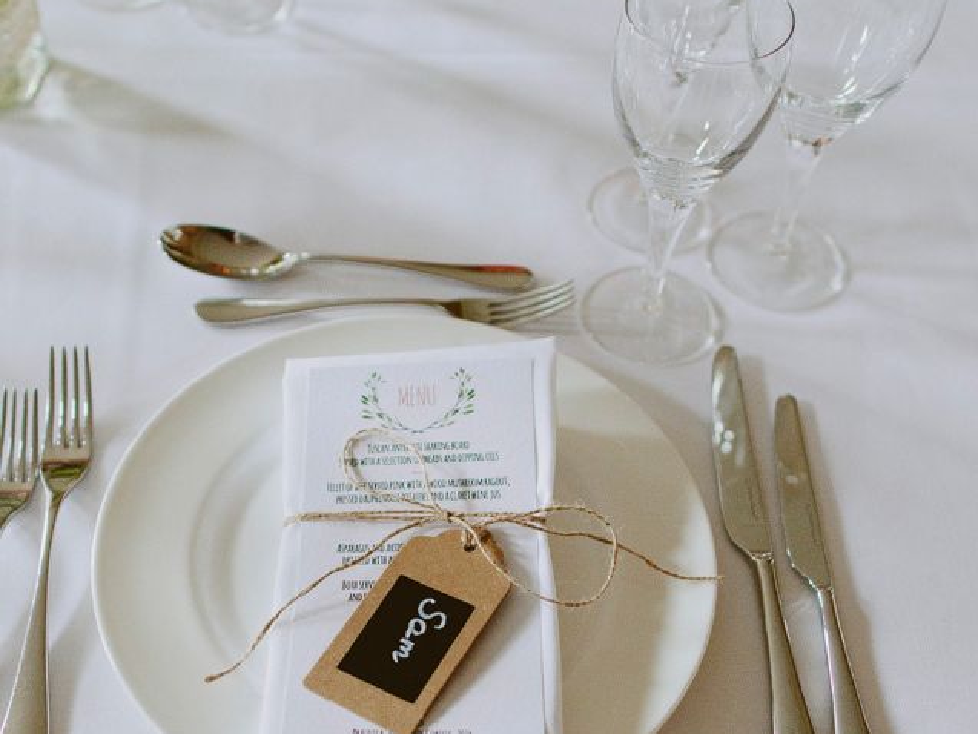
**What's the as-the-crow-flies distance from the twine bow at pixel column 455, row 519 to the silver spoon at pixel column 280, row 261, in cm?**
21.5 cm

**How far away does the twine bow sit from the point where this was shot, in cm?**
64.1 cm

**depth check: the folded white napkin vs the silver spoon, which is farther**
The silver spoon

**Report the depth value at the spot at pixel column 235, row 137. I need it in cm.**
84.8 cm

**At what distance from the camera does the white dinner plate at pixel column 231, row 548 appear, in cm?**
66.6 cm

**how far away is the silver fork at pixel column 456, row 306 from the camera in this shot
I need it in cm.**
76.7 cm

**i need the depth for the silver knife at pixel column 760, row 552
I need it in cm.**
69.3 cm

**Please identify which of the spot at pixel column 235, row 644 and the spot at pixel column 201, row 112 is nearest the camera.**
The spot at pixel column 235, row 644

